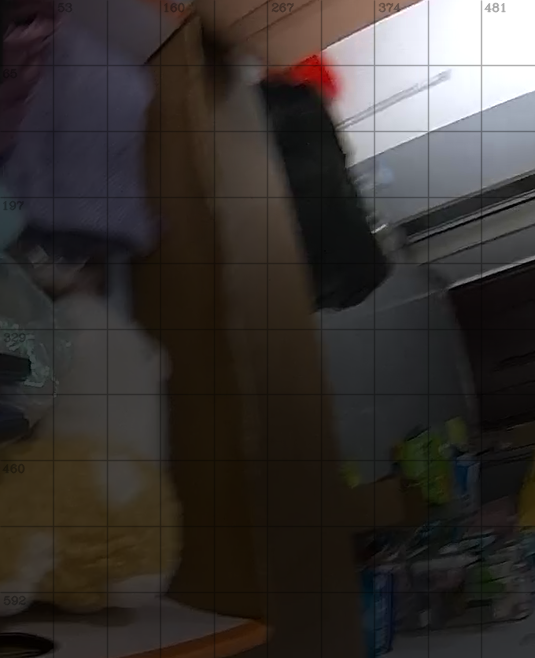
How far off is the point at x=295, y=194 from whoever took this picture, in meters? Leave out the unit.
1.12
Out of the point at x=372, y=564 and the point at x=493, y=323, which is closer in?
point at x=372, y=564
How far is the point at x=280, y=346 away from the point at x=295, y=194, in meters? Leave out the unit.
0.76
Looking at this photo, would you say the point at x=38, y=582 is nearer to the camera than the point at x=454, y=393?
yes
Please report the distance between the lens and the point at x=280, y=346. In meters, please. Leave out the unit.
0.42
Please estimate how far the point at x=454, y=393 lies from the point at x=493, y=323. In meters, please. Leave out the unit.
0.78
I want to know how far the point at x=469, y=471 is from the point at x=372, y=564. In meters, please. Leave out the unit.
1.03
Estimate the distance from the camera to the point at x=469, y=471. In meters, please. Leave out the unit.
2.59
